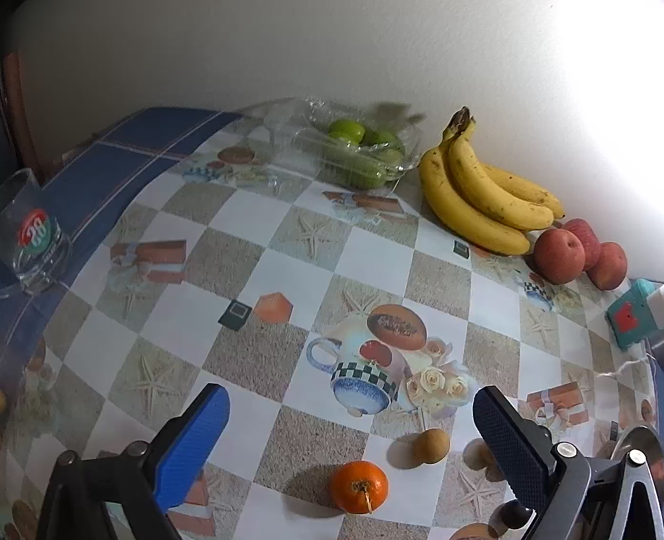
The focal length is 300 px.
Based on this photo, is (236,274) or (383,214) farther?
(383,214)

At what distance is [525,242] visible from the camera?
0.301 metres

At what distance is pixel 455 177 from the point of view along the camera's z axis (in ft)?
1.005

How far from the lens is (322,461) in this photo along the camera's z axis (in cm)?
16.9

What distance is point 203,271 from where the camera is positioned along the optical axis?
0.244 m

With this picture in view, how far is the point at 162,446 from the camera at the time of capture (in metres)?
0.062

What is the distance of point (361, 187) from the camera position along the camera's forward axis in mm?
339

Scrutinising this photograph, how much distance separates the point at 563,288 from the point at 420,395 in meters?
0.276

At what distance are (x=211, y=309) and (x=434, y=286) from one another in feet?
0.662

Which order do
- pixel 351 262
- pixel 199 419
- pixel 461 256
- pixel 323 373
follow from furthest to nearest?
pixel 461 256 → pixel 351 262 → pixel 323 373 → pixel 199 419

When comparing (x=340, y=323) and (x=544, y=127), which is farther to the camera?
(x=544, y=127)

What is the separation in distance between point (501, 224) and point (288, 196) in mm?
245

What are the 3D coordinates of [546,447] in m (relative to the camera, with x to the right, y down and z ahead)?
(0.062, 0.050, 0.056)

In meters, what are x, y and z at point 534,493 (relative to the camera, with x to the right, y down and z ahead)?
(0.055, 0.060, 0.048)

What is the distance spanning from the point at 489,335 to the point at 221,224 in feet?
0.915

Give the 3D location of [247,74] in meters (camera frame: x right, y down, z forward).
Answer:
(-0.140, -0.321, 0.389)

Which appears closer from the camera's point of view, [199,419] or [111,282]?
[199,419]

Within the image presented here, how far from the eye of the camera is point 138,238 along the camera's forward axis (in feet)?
0.834

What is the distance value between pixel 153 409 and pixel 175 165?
295 mm

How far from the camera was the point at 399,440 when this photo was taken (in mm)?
183

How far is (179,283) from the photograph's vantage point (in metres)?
0.233

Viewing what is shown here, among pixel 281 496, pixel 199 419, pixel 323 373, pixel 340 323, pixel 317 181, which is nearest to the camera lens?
pixel 199 419

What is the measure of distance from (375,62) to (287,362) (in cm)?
39.3
